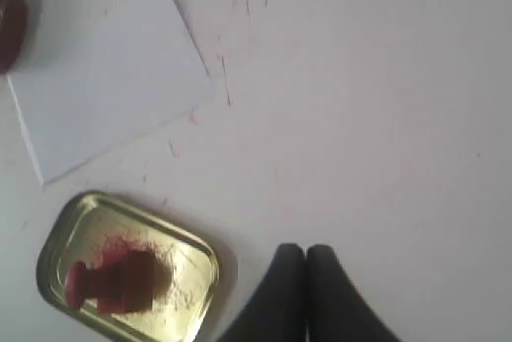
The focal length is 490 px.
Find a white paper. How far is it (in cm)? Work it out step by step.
Pixel: (108, 77)
Edges: (20, 115), (187, 31)
Span in pixels = sqrt((187 - 20)**2 + (115 - 31)**2) = 187 px
Actual span ~ 15.0 cm
Depth = focal length * actual span / span in pixels = 490 * 15.0 / 187 = 39.3 cm
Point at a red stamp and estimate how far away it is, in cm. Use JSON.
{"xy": [108, 285], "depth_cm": 29.5}
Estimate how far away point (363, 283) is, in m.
0.29
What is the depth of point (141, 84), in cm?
36.3
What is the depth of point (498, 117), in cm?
29.2
